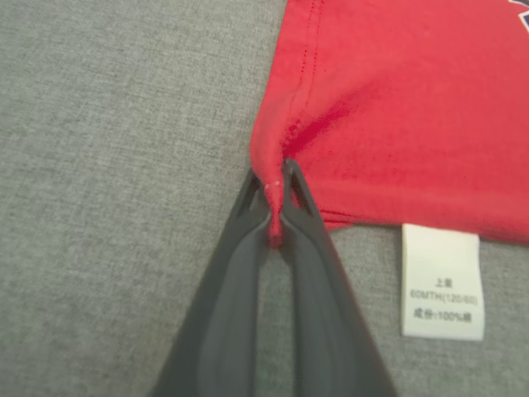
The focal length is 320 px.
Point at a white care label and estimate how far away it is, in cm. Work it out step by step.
Pixel: (443, 308)
Edges: (442, 338), (443, 230)
Size in pixels = √((443 − 442)² + (338 − 230)²) = 108 px
Actual size ≈ 3.3 cm
Distance from the camera = focal length × actual size ÷ size in pixels = 320 × 3.3 ÷ 108 = 9.8 cm
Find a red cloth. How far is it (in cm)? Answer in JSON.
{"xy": [472, 109], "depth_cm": 13.9}
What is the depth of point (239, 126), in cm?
11.6
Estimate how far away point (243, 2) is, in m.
0.155
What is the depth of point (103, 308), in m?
0.084
